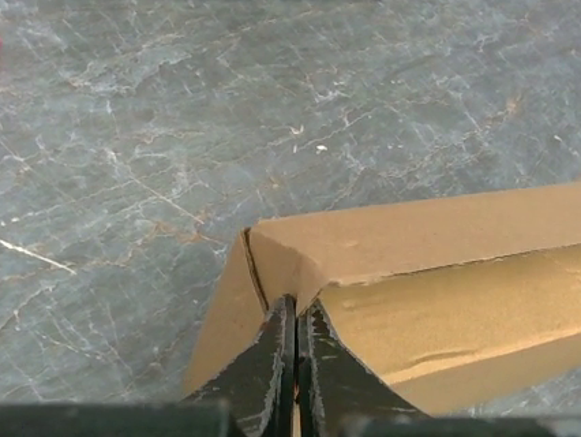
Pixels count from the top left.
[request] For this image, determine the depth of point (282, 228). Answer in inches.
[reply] 6.6 in
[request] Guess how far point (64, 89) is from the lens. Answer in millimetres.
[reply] 389 mm
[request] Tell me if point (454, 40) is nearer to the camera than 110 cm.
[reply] yes
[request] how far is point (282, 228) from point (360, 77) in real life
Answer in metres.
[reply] 0.351 m
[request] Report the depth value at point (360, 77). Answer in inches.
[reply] 19.2 in
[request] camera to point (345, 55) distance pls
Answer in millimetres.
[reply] 496 mm
